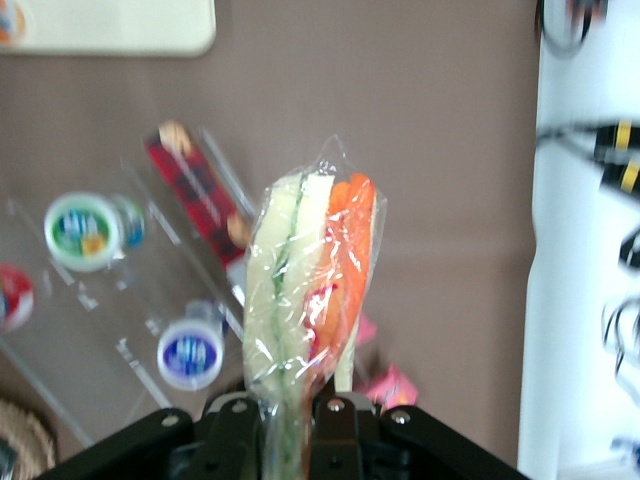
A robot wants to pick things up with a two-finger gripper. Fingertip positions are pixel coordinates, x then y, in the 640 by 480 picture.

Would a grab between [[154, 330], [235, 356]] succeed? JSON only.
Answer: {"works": true}

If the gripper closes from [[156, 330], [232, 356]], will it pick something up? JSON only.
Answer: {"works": true}

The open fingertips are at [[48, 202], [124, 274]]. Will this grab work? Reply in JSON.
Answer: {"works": true}

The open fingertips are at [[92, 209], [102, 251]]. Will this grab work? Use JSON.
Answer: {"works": false, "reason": "too_narrow"}

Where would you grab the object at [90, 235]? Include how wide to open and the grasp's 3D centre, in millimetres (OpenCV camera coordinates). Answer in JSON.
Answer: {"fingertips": [[84, 184], [109, 275]], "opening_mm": 81, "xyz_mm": [-198, -8, 334]}

